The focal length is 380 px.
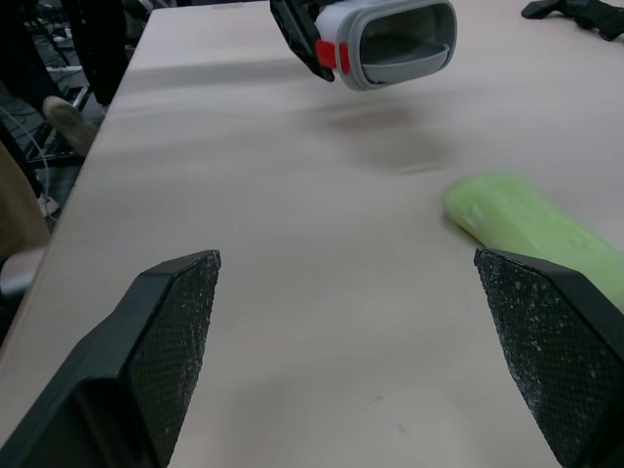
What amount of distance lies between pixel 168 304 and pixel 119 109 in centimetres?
33.3

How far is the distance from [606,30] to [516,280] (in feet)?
1.694

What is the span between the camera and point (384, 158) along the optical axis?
0.841 feet

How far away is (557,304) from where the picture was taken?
0.229ft

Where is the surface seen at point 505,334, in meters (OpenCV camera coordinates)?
(0.046, 0.024, 0.090)

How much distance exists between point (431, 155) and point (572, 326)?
0.206 metres

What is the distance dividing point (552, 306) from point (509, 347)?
2.1 cm

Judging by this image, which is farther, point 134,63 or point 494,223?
point 134,63

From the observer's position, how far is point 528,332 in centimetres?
7.9

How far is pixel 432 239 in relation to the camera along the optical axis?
0.199 meters

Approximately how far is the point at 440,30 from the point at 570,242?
0.148 m

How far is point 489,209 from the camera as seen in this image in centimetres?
17.7

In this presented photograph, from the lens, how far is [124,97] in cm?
36.2

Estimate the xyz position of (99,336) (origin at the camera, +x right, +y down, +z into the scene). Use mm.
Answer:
(-34, 16, 60)

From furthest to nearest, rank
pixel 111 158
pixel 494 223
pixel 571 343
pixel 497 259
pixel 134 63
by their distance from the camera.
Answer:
1. pixel 134 63
2. pixel 111 158
3. pixel 494 223
4. pixel 497 259
5. pixel 571 343

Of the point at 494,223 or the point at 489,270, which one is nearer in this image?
the point at 489,270

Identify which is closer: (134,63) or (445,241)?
(445,241)

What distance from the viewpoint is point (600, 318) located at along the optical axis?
2.51 inches

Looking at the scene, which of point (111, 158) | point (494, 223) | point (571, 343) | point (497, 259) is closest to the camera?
point (571, 343)

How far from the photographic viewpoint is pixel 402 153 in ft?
0.851

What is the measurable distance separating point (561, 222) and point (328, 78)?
0.161 meters

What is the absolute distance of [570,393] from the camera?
0.218ft

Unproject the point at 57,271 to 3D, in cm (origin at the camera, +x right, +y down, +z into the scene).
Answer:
(-13.2, 1.9, 19.4)
